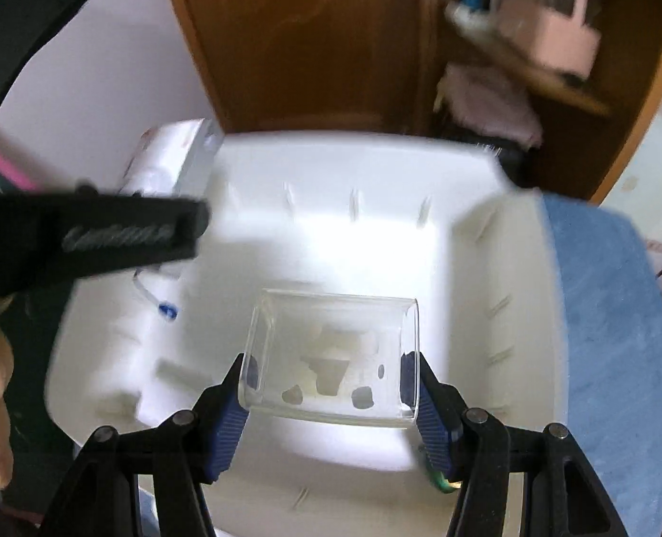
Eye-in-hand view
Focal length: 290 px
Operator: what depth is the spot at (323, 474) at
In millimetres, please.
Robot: About 166 mm.
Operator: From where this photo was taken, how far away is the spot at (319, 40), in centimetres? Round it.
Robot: About 81 cm.
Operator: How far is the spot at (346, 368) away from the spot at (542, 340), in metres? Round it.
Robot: About 0.11 m.
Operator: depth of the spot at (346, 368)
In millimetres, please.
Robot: About 104 mm.
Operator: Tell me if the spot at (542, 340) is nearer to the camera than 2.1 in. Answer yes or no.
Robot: No.
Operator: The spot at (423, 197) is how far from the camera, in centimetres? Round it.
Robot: About 22 cm.
